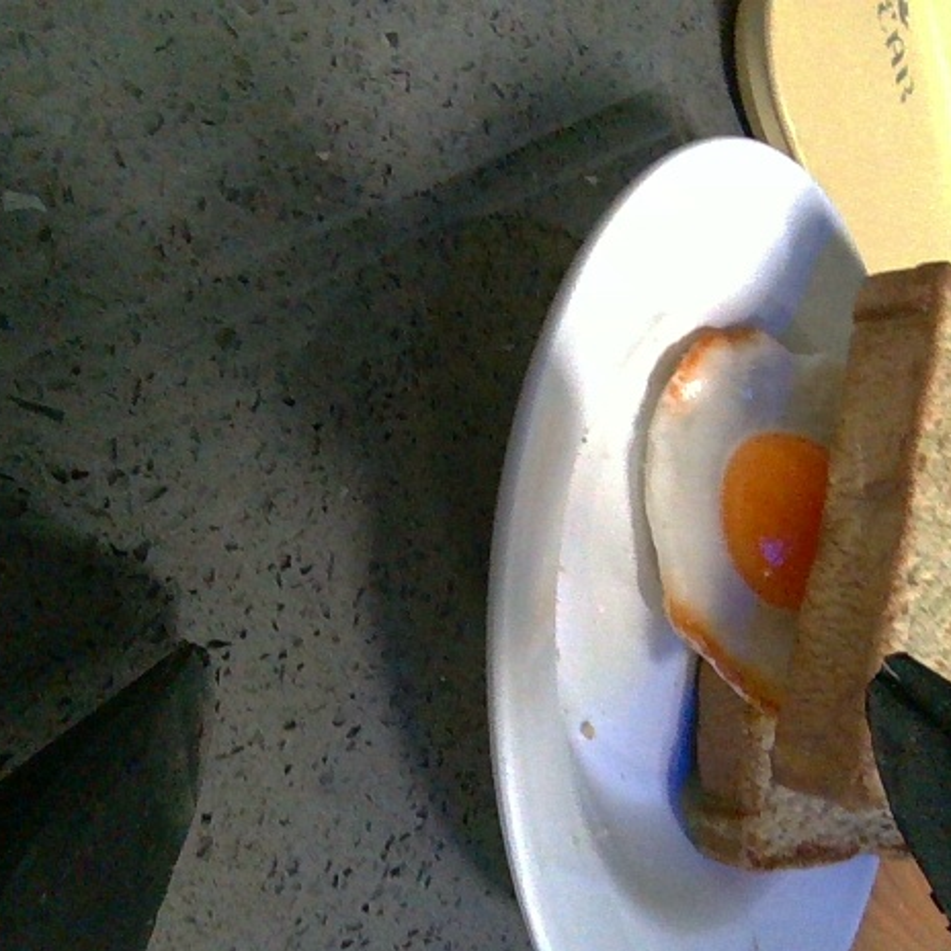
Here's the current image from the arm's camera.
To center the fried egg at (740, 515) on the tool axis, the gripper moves 2.1 inches right and 1.0 inches down.
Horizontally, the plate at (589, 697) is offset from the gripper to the right.
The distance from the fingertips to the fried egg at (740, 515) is 4.0 inches.
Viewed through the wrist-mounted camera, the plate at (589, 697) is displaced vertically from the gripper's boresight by 2.1 inches down.
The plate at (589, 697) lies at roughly 6.8 inches from the camera.
